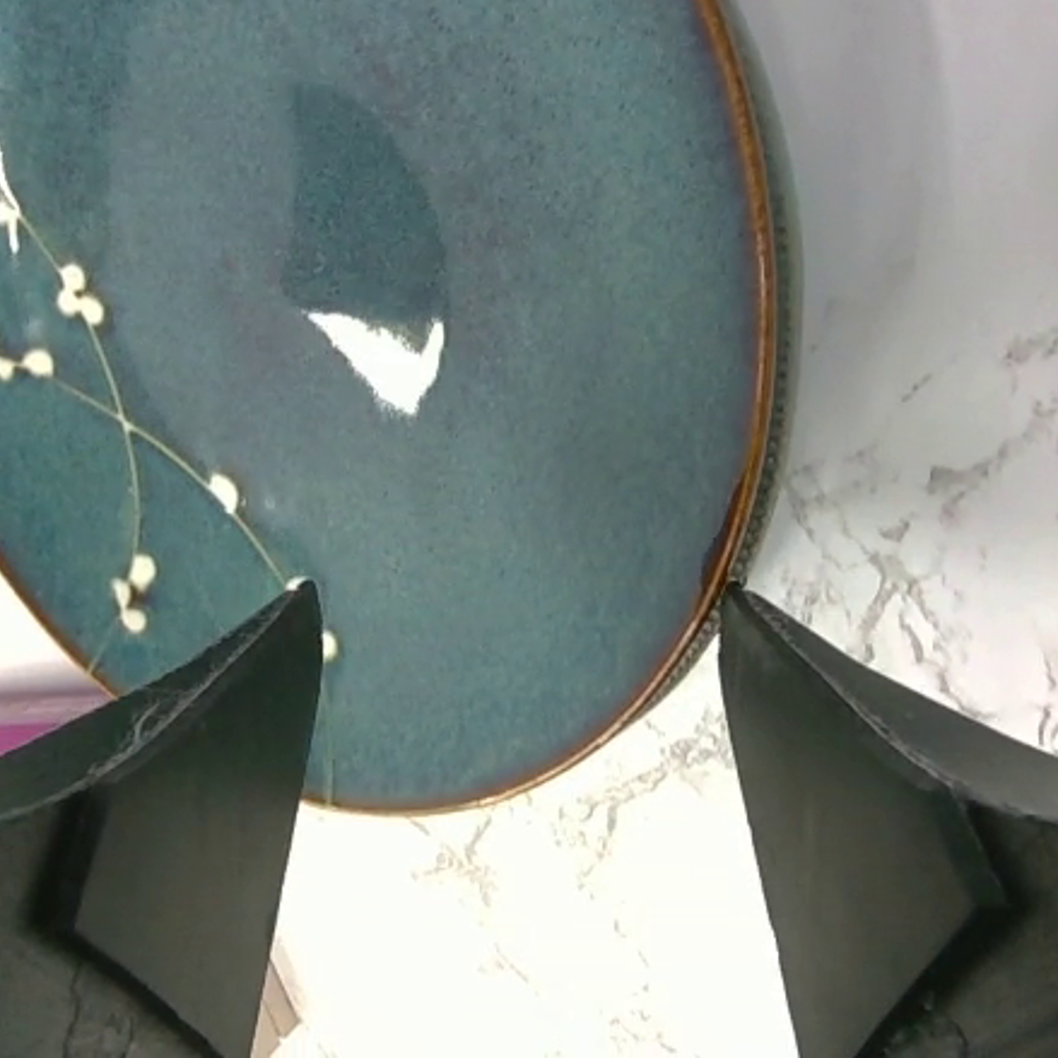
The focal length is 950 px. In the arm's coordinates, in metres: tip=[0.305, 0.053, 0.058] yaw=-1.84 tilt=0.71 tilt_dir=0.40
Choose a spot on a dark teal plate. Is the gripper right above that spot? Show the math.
Dark teal plate: at (319, 239)
Where the gripper would land: (591, 552)
Error right in the picture ≈ -0.059 m
Error up in the picture ≈ 0.053 m
Picture right, in the arm's axes = (cos(yaw), sin(yaw)) = (cos(-1.84), sin(-1.84)) = (-0.266, -0.964)
Picture up, in the arm's axes = (-sin(yaw), cos(yaw)) = (0.964, -0.266)
Move = error right × picture right + error up × picture up = -0.059 × (-0.266, -0.964) + 0.053 × (0.964, -0.266) = (0.067, 0.043) m
Goal = tip + move = (0.305, 0.053) + (0.067, 0.043) = (0.372, 0.096) m
Length of the move = √(0.067² + 0.043²) = 0.080 m
Lined up (within 0.02 m)? 0.080 ≥ 0.02, so no
